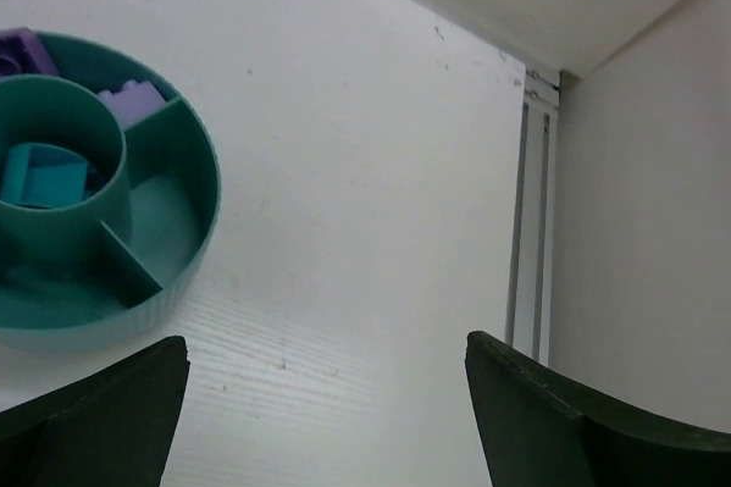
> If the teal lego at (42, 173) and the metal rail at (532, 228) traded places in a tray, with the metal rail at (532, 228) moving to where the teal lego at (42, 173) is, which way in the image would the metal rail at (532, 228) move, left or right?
Left
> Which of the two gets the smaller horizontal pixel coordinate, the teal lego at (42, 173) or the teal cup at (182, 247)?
The teal lego
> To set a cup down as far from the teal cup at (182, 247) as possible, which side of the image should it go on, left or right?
Right
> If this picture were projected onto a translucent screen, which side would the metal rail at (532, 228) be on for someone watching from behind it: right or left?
Left
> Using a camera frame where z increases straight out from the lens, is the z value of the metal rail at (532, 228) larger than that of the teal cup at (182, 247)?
Yes
